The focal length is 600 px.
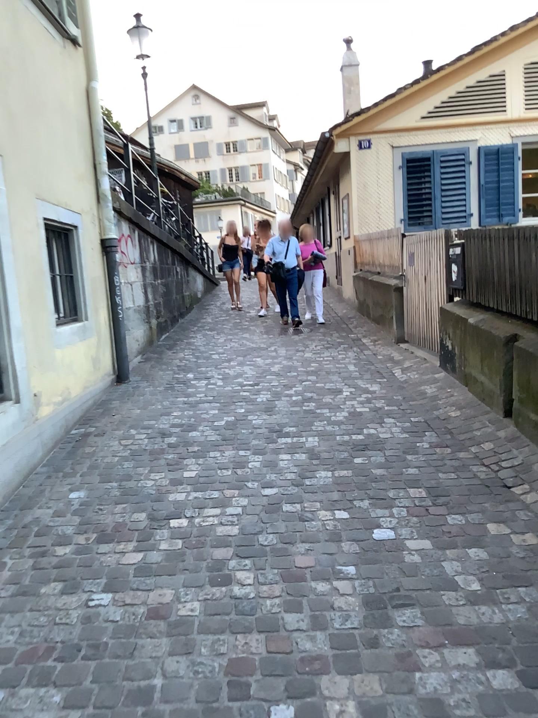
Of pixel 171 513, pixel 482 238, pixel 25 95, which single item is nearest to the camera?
pixel 171 513

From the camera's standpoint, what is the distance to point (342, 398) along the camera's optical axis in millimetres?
4883

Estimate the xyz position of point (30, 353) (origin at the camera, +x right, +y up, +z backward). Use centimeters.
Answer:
(-146, -1, -366)

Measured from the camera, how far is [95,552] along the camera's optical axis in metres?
2.60

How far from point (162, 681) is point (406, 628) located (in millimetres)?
824

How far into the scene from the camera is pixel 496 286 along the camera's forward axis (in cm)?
429

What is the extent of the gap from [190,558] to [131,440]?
1660 millimetres

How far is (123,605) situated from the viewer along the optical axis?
2203mm

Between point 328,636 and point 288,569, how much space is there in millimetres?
433

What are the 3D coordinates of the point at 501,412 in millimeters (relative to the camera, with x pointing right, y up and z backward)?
(1602, -419, -4078)

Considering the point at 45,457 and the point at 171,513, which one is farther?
the point at 45,457

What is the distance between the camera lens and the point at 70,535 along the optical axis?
2758 millimetres

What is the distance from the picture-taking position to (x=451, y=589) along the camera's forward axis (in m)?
2.24

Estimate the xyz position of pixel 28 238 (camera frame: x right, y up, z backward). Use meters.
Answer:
(-1.50, 0.70, -3.72)

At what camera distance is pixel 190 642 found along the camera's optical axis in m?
1.99

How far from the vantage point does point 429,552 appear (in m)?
2.50

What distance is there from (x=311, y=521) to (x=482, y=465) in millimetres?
1155

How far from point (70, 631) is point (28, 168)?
9.40 ft

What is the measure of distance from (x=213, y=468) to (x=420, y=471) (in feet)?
3.91

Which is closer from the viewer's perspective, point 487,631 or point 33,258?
point 487,631

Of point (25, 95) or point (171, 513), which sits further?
point (25, 95)

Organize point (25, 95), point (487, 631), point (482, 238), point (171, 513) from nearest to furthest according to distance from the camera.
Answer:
point (487, 631) → point (171, 513) → point (25, 95) → point (482, 238)

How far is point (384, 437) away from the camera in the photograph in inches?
155
